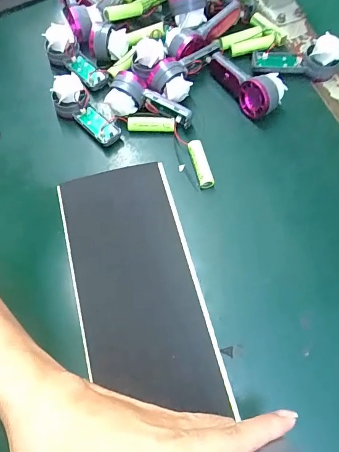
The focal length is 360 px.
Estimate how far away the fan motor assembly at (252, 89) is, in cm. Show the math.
Endpoints: (218, 51), (269, 114)
Real span: about 8.7 cm
Span in pixels = sqrt((269 - 218)^2 + (114 - 51)^2) = 81 px
Distance from the camera = focal length * real span / span in pixels = 360 * 8.7 / 81 = 38.7 cm
